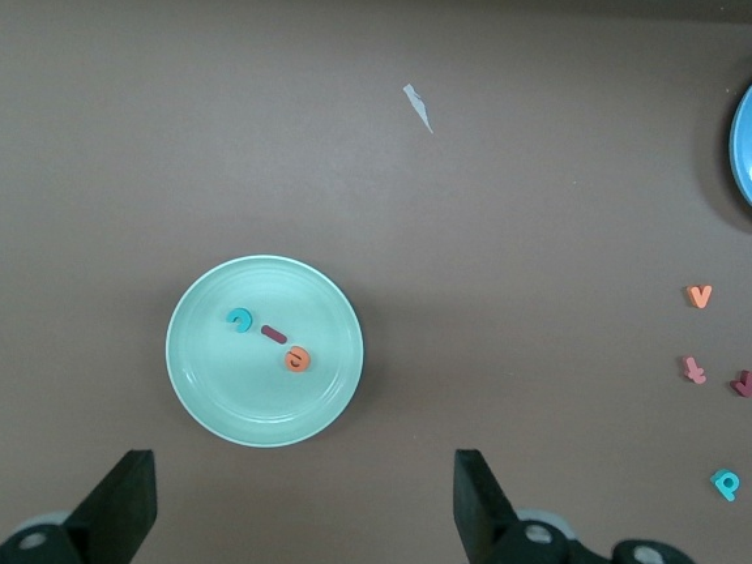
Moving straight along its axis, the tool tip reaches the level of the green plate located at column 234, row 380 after 36cm.
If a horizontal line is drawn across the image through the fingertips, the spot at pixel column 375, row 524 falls below it.
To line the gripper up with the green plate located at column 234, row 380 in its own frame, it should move 10cm to the left and 9cm down.
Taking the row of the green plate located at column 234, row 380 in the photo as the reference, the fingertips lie below it.
